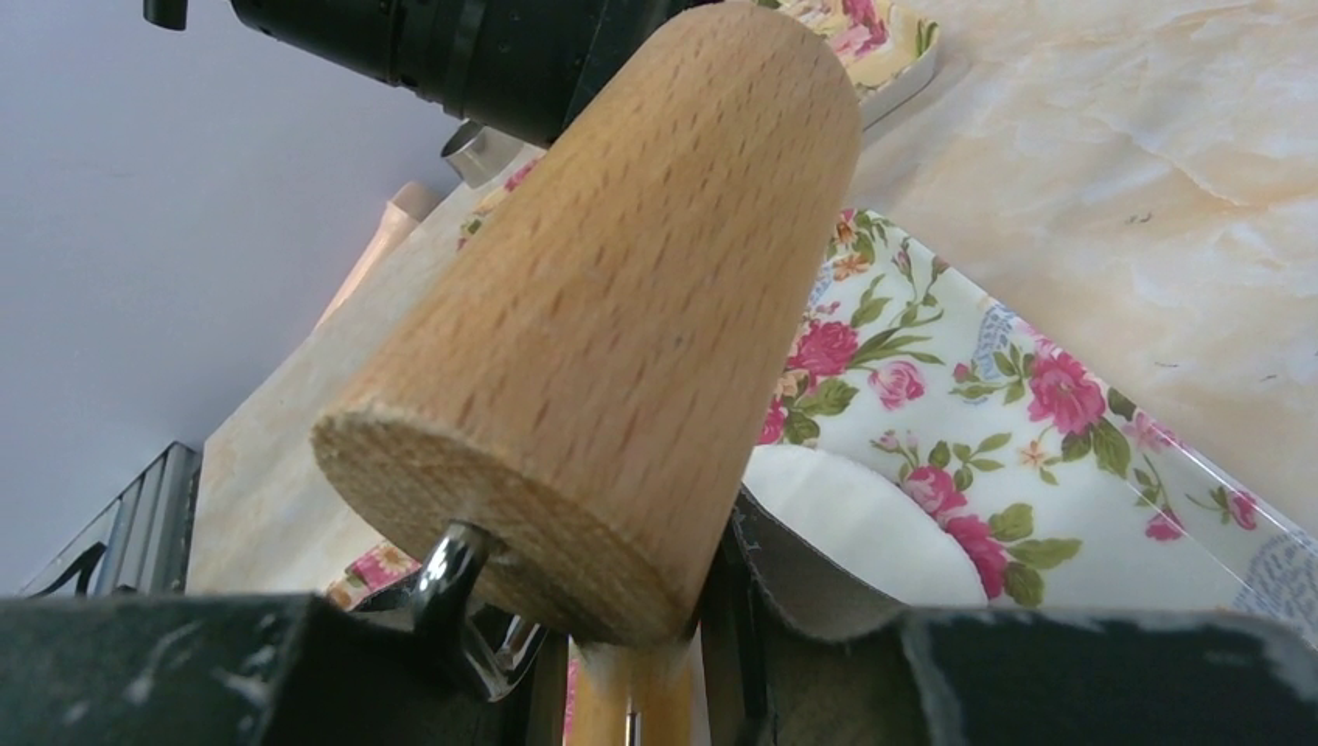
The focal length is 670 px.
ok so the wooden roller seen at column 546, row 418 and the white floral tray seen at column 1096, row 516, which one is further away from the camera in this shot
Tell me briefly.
I'd go with the white floral tray.
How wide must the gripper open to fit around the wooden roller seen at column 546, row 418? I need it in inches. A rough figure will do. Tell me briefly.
2 in wide.
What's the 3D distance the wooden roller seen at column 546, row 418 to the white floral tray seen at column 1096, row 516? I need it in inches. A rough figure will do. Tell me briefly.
Looks like 6 in.
